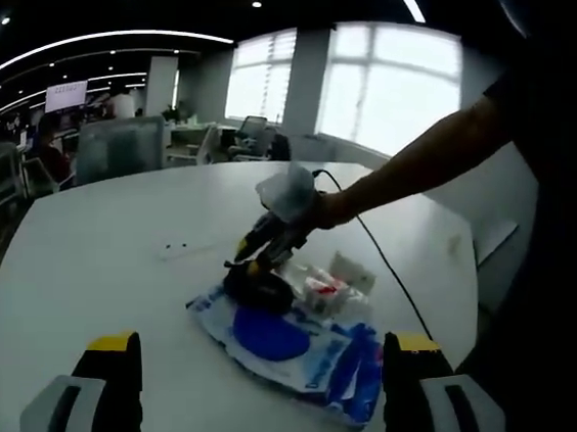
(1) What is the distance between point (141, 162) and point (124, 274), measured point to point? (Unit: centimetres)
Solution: 75.3
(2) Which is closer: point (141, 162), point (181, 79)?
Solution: point (141, 162)
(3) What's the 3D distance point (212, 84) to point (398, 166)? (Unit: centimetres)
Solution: 520.2
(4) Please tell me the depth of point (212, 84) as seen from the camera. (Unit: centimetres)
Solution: 411.1
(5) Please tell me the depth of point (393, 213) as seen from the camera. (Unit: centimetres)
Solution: 69.6
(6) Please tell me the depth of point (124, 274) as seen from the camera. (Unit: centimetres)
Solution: 29.8
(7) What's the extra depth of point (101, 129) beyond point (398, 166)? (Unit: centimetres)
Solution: 39.8
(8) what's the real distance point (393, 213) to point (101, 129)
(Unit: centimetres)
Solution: 129.5
